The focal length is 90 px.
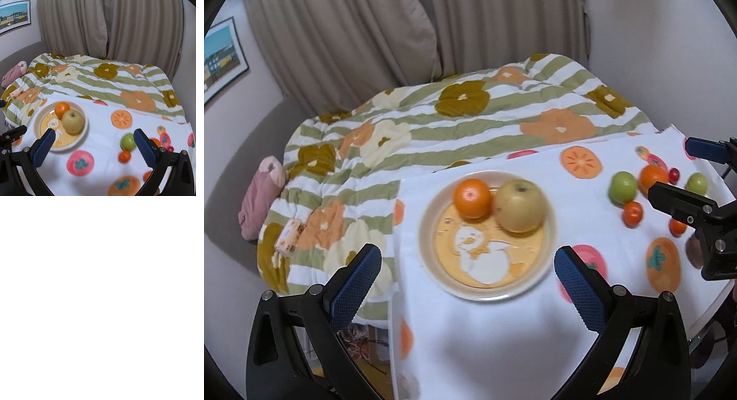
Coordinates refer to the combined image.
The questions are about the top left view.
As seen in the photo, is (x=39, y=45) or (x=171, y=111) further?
(x=39, y=45)

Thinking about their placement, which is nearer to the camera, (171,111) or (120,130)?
(120,130)

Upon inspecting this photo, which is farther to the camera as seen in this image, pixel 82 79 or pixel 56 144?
pixel 82 79

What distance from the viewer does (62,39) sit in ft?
3.866

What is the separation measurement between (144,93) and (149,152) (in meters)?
0.700

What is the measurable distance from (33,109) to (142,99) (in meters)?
0.837

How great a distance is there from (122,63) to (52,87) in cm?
91.4

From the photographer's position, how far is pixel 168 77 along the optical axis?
1066 millimetres

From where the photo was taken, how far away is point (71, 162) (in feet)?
0.683

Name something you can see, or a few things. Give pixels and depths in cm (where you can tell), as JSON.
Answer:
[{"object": "striped floral quilt", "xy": [101, 81], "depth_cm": 81.5}, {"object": "white fruit-print tablecloth", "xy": [105, 135], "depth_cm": 27.7}, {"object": "yellow-green apple", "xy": [73, 122], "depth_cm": 24.5}, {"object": "cream plate", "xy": [84, 132]}]

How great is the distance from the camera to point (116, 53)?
3.817 ft

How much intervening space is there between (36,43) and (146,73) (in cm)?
163.2

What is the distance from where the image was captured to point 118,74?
0.820 meters

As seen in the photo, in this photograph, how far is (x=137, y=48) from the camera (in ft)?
3.345

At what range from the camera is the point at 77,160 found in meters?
0.216

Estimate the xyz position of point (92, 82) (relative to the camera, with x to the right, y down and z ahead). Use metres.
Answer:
(-0.049, -0.134, 0.805)

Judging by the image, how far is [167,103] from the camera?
61.0 centimetres

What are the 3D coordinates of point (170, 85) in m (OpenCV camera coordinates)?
(0.767, -0.145, 0.747)
